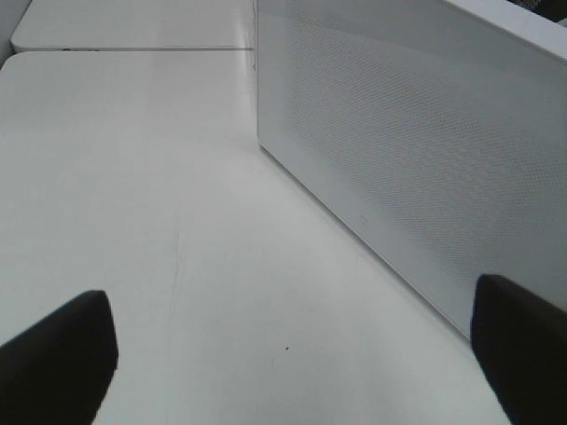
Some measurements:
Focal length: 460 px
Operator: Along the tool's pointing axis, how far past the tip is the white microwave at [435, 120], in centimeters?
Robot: 21.1cm.
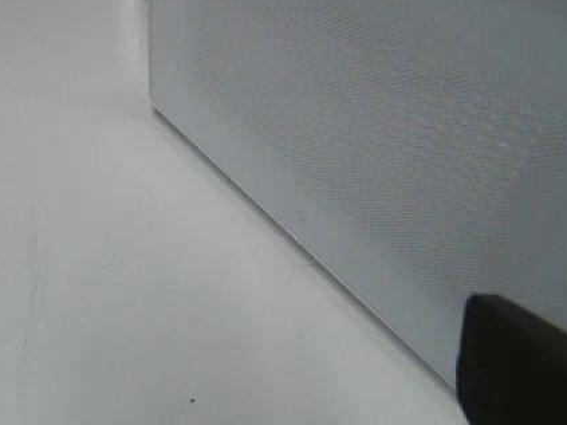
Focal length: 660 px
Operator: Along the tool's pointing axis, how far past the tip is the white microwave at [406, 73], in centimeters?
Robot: 21.1cm.
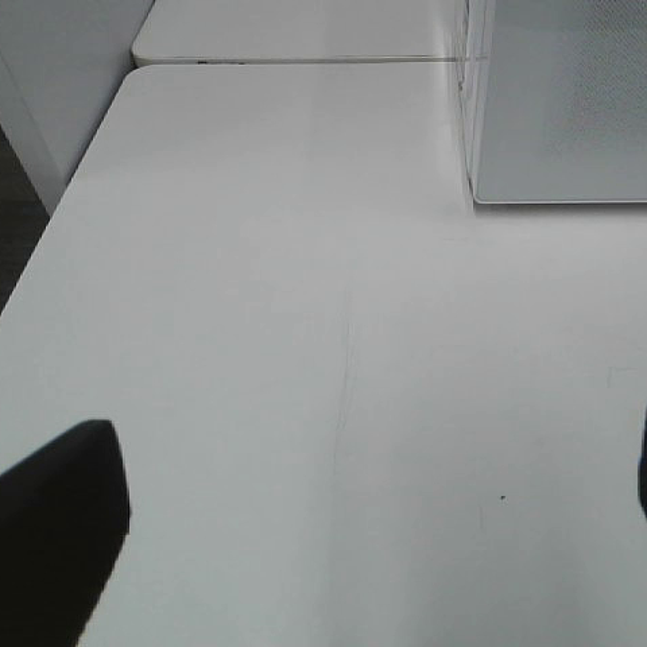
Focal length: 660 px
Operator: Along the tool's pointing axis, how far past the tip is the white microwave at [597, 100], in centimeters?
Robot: 37.8cm.
